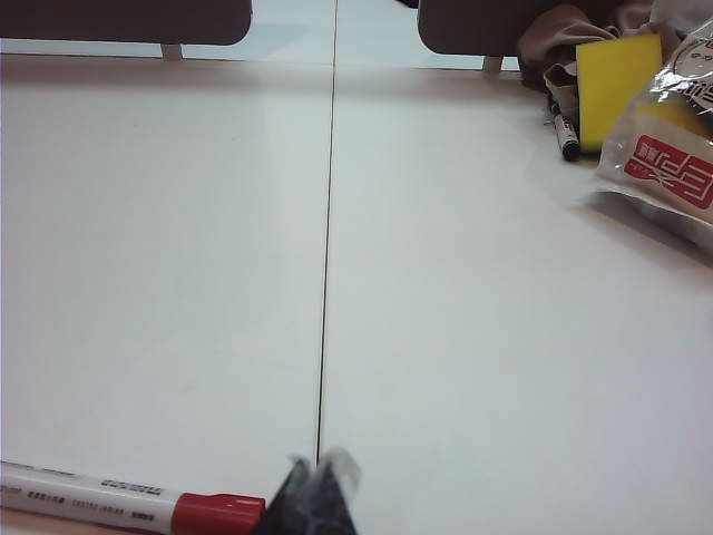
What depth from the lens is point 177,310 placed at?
286 mm

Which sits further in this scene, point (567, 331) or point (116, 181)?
point (116, 181)

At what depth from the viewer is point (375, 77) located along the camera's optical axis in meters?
0.62

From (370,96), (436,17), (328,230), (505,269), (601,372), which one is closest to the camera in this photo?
(601,372)

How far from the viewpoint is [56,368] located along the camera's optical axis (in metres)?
0.25

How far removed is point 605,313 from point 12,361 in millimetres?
323

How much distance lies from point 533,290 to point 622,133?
6.39 inches

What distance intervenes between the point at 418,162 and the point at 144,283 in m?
0.25

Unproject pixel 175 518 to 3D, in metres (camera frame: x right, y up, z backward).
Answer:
(-0.068, -0.091, -0.184)

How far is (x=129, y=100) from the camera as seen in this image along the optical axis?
0.53 metres

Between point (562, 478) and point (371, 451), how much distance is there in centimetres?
8.2

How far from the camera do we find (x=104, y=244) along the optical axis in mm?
331

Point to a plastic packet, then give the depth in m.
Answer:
[668, 138], 0.356 m

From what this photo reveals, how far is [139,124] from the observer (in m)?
0.48

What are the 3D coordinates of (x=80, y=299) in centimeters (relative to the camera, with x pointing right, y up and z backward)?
(-16.1, -1.9, -29.0)

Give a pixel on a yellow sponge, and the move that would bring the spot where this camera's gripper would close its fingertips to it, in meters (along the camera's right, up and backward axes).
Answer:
(613, 84), offset (0.236, 0.202, -0.366)

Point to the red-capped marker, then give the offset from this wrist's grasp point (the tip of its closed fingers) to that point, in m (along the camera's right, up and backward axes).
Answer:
(135, 499), offset (-0.075, -0.049, -0.091)

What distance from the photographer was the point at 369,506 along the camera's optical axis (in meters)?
0.20

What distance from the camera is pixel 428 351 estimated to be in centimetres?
27.1
